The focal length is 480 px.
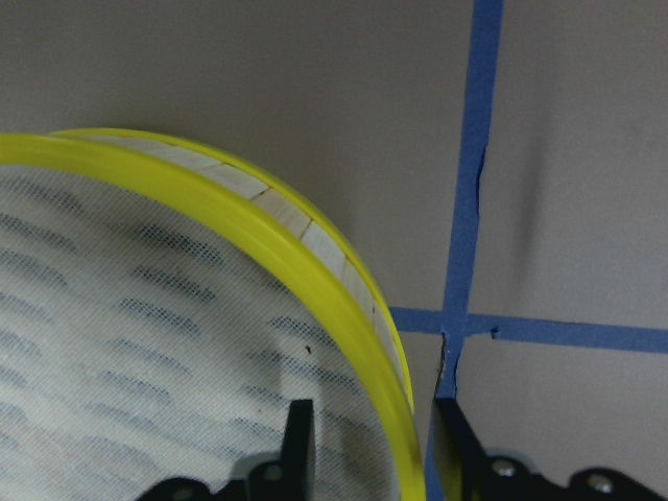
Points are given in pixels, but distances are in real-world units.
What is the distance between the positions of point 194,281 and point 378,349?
6.9cm

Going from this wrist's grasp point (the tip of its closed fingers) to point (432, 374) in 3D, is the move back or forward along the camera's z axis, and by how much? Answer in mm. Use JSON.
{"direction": "forward", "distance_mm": 34}

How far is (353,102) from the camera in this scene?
0.563 feet

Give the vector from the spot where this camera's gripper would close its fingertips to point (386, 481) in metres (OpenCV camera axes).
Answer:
(0.006, 0.025, 0.014)

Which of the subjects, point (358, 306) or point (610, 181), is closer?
point (358, 306)

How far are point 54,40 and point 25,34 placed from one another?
11 mm

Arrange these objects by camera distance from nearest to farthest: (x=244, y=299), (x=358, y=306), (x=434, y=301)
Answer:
(x=358, y=306)
(x=244, y=299)
(x=434, y=301)

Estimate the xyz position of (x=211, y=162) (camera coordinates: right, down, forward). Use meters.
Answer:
(-0.039, -0.025, 0.144)

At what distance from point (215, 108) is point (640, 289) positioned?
0.565 feet

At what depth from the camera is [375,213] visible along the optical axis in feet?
0.59

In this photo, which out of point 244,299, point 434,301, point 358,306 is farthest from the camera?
point 434,301

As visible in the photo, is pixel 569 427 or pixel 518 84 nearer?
pixel 518 84

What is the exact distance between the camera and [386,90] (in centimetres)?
17.0

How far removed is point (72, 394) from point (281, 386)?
7.6 centimetres

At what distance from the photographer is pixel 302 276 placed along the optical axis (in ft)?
0.40

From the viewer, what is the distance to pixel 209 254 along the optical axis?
15.8 cm

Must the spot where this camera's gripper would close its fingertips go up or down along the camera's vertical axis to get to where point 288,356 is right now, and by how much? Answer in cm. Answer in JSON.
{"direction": "up", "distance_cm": 2.3}

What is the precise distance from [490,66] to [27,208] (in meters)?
0.16

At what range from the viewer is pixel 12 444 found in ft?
0.59

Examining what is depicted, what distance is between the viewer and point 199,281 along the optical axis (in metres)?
0.16

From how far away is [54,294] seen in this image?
165 mm

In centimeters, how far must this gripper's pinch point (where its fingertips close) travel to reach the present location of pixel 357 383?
1.5

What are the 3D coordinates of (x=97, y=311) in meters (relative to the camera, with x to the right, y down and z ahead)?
(-0.083, 0.022, 0.165)

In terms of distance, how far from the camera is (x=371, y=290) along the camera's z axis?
0.16 meters

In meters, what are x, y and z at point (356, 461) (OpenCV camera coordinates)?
(0.006, 0.077, 0.174)

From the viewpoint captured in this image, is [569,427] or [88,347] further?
[569,427]

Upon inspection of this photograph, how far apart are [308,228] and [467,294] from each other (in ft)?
0.25
